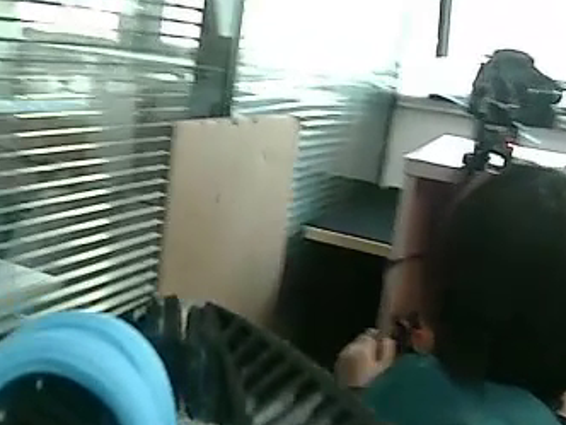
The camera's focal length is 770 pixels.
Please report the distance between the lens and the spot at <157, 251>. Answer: Its depth is about 47.5 inches.
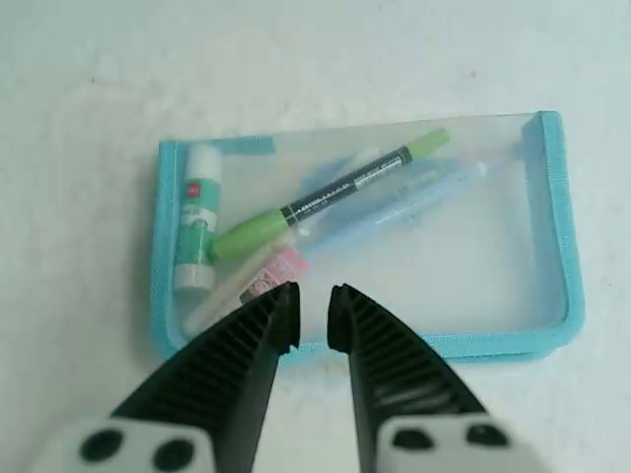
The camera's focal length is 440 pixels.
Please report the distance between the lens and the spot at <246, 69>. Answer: Its depth is about 11.8 inches.
